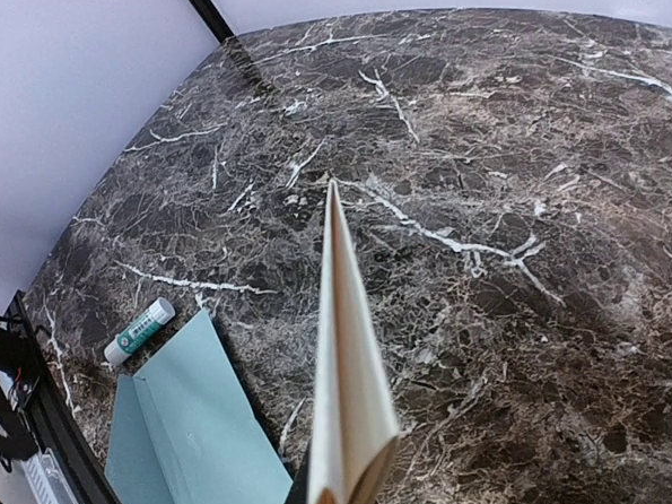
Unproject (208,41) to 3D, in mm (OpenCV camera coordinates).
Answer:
(-296, -492, 780)

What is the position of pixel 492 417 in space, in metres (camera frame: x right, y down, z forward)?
(0.093, 0.098, 0.203)

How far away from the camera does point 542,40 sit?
355 mm

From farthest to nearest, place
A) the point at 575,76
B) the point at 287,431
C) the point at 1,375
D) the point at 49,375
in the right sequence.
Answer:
the point at 1,375 → the point at 49,375 → the point at 575,76 → the point at 287,431

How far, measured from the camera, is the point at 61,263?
537mm

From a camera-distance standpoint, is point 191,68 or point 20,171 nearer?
point 20,171

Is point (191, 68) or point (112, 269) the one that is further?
point (191, 68)

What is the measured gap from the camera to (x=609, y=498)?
0.15 meters

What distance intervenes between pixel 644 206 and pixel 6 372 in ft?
2.48

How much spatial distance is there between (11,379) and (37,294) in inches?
6.65

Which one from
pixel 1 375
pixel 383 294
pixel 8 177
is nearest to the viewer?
pixel 383 294

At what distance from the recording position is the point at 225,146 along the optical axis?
48.2 cm

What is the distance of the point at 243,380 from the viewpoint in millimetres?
287

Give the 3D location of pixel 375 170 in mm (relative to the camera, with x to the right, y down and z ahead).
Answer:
(36, -74, 347)

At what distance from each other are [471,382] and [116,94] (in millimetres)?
786

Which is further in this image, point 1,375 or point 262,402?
point 1,375

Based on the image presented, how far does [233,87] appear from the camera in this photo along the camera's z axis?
0.58 m

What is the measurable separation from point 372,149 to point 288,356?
0.677 feet

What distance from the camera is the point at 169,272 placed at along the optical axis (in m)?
0.39

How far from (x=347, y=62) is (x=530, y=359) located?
425 millimetres

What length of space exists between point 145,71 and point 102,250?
0.43 meters

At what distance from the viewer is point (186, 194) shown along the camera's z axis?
18.07 inches

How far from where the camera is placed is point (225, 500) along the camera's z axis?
0.23m
